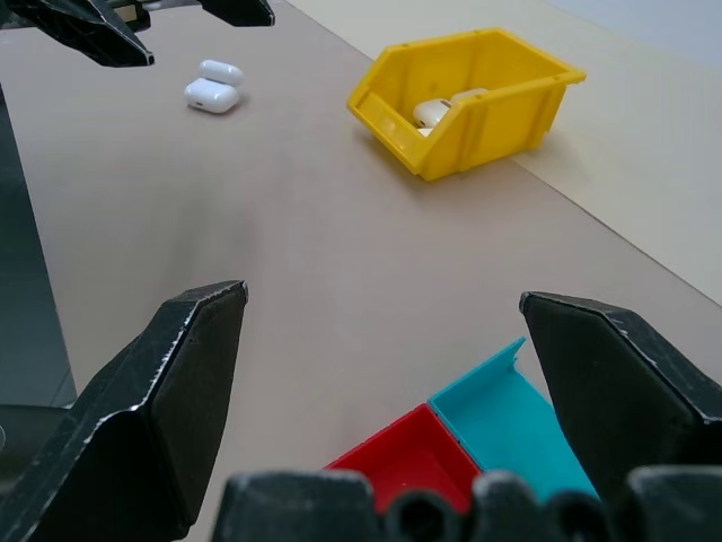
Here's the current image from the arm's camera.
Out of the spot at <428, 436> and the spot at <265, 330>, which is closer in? The spot at <428, 436>
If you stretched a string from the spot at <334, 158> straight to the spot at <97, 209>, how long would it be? Approximately 194 mm
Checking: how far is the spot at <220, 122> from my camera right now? Approximately 431 mm
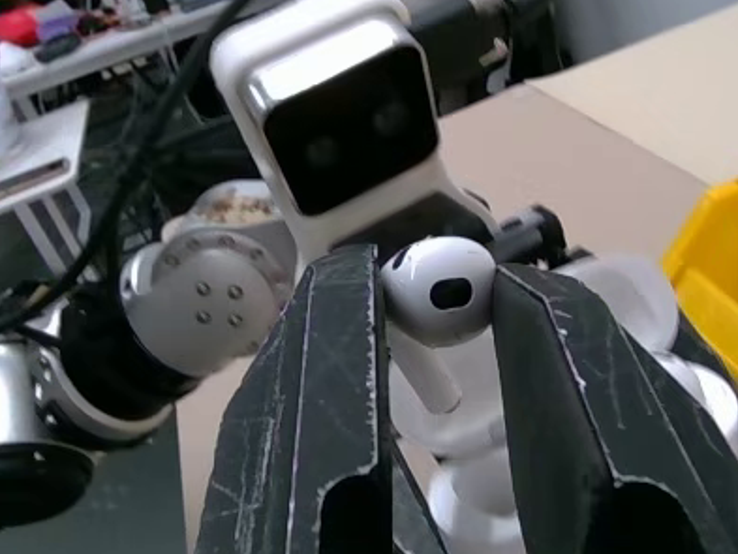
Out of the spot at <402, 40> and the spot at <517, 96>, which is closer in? The spot at <402, 40>
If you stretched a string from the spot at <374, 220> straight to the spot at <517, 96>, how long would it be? Approximately 594 mm
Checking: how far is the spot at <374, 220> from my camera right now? Approximately 194 mm
